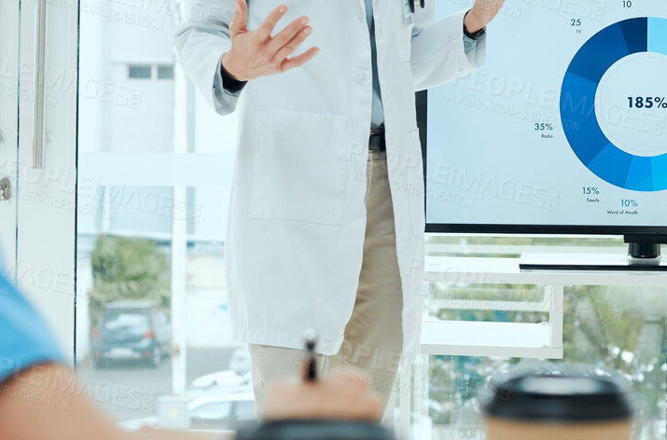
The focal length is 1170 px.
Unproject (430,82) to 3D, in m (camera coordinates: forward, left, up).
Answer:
(2.48, -0.21, 0.29)

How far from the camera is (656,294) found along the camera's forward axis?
2.82 meters

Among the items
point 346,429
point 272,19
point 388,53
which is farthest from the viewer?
point 388,53

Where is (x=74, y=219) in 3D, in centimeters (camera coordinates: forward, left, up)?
(287, 61, 0)

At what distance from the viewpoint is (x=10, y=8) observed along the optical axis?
2790 millimetres

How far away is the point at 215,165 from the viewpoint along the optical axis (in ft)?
9.45

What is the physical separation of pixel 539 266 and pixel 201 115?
91cm

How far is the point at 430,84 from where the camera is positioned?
2489mm

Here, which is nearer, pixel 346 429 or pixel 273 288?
pixel 346 429

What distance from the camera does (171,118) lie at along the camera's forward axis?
2889 mm

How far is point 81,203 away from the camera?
9.48 ft

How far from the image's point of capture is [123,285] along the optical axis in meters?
2.92

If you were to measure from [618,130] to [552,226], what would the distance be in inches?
10.4

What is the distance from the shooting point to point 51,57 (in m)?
2.82

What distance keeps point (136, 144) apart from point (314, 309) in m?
0.82

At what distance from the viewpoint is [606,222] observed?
2.57 meters

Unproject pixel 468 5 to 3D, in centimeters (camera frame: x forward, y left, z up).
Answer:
(259, -30, 48)

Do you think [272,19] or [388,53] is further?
[388,53]

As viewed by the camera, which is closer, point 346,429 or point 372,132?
point 346,429

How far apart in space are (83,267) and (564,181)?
1.18 metres

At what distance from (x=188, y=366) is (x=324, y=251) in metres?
0.79

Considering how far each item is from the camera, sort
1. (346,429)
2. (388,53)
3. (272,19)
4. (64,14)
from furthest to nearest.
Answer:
(64,14) > (388,53) > (272,19) > (346,429)

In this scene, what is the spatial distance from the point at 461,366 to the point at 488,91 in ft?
2.27
